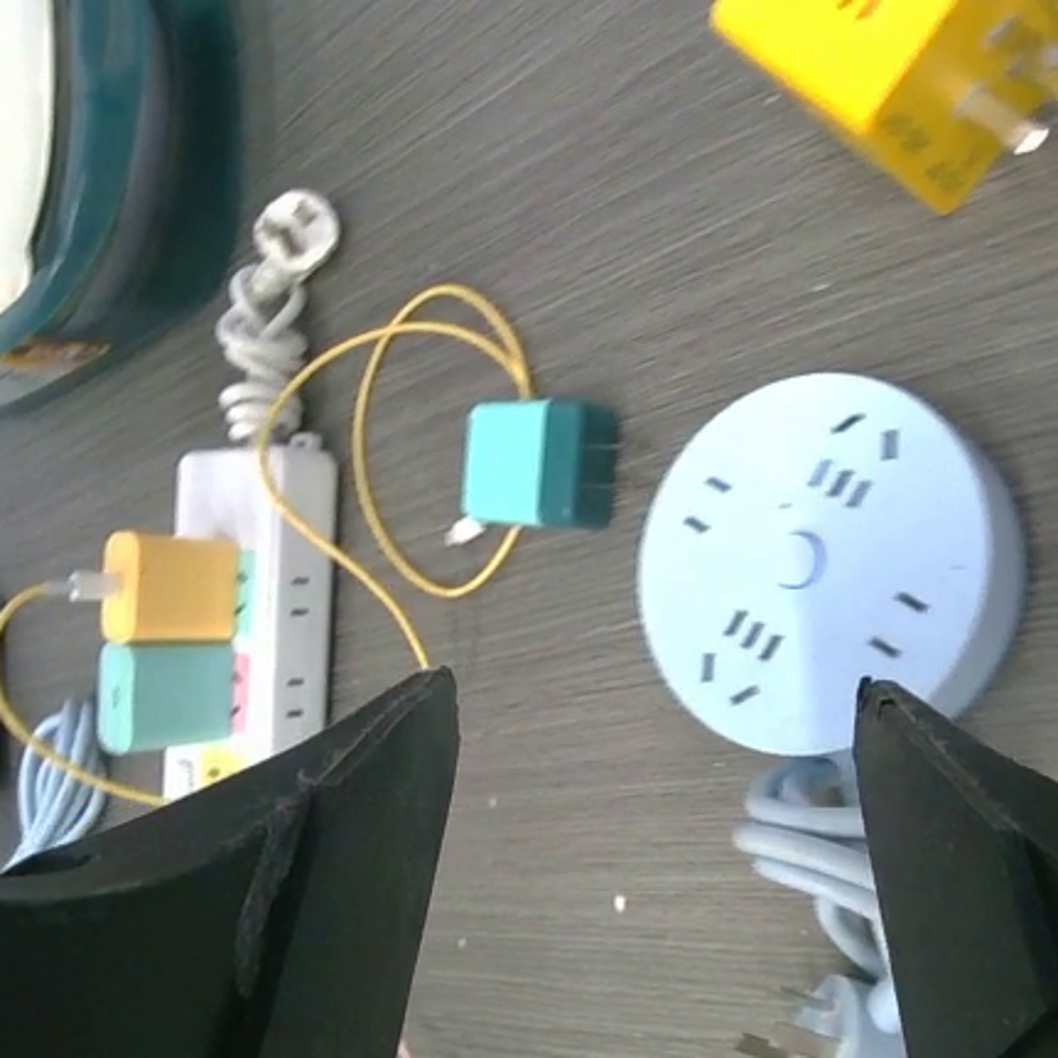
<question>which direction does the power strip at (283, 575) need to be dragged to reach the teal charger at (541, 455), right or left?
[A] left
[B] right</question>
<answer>[B] right</answer>
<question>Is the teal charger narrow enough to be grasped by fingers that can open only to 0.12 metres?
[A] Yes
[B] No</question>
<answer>[A] Yes</answer>
